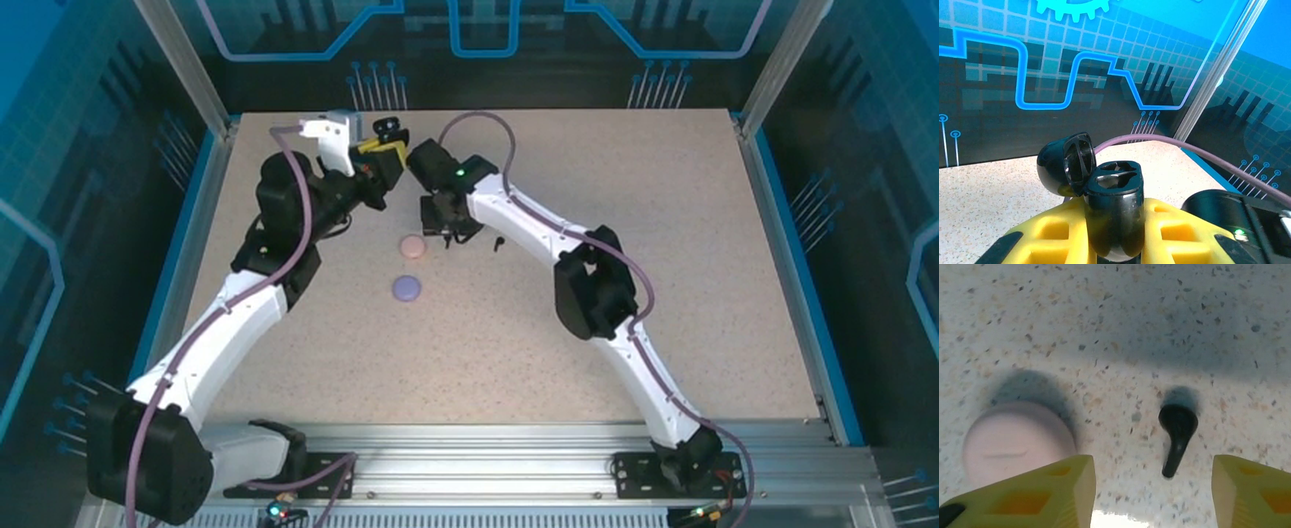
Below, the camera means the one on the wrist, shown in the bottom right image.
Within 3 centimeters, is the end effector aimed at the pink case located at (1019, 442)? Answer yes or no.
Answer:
no
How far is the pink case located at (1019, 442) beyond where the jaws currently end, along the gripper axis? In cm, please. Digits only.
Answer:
3.1
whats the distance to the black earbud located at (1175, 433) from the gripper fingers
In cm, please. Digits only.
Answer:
3.5
